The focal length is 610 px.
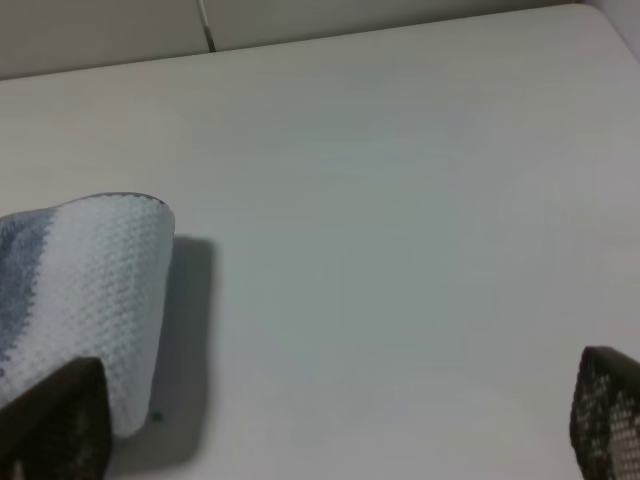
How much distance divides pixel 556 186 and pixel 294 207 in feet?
0.702

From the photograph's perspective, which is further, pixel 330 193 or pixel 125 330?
pixel 330 193

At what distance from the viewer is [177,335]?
436 millimetres

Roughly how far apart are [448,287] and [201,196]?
22.3 centimetres

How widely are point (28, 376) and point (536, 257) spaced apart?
34.5 centimetres

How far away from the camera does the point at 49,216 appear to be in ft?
1.414

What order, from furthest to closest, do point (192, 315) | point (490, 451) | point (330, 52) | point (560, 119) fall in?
point (330, 52), point (560, 119), point (192, 315), point (490, 451)

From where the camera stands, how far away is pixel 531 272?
446 mm

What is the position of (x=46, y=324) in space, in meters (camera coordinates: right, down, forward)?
(-0.164, 0.049, 0.366)

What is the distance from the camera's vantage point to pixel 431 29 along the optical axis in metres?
0.657

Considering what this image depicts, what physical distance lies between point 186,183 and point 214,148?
0.049 metres

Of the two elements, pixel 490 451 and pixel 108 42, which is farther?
pixel 108 42

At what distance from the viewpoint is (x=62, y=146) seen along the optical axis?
0.580m

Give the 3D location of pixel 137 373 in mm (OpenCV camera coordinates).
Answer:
(-111, 79, 366)

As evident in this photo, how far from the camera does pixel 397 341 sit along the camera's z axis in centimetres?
41.8

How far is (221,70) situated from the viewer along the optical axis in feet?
2.102

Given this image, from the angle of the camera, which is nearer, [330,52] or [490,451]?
[490,451]

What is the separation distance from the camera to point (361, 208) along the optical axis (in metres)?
0.500

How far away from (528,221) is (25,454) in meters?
0.437

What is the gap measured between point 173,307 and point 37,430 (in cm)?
36.1

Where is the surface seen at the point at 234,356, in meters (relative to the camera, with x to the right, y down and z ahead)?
(-0.061, 0.079, 0.421)

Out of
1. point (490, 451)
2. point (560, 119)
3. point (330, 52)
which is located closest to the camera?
point (490, 451)

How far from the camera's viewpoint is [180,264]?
47.7cm
